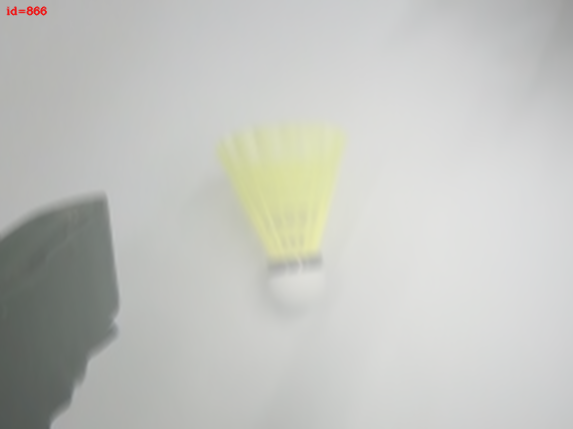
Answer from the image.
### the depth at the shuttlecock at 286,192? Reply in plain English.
22cm or so.

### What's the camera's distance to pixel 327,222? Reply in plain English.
26cm from the camera.

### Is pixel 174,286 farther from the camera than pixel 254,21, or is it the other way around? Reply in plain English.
Pixel 254,21, by depth.

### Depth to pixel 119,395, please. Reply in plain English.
Estimated at 23cm.

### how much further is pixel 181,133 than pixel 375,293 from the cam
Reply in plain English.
4cm more distance.

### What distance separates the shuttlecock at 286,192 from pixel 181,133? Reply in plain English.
Looks like 9cm.

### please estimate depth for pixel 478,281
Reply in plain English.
The depth is 24cm.

